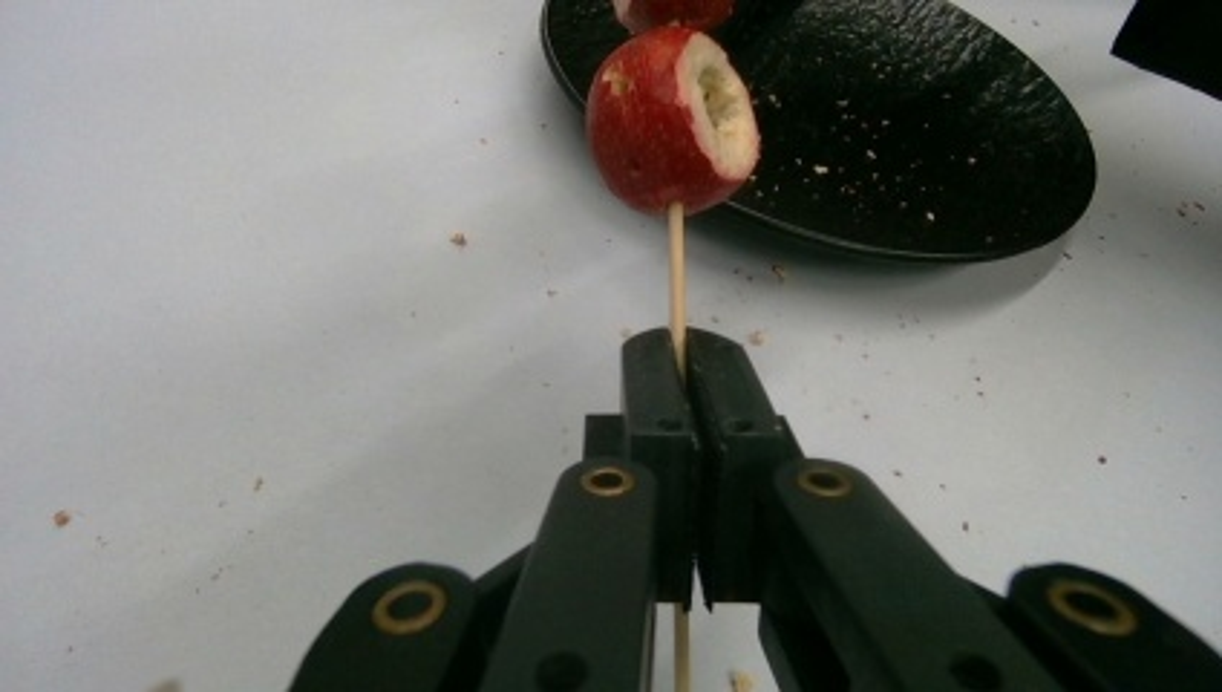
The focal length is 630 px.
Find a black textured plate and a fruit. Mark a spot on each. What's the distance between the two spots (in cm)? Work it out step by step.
Black textured plate: at (926, 162), depth ≈ 22.6 cm
Fruit: at (672, 134), depth ≈ 8.2 cm
Offset in the image plane ≈ 11.4 cm
Depth offset = 22.6 − 8.2 = 14.4 cm
Total distance = √(offset in the image plane² + depth offset²) = √(11.4² + 14.4²) = 18.4 cm
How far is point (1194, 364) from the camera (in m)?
0.198
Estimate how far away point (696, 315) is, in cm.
17.8
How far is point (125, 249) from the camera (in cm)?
16.1
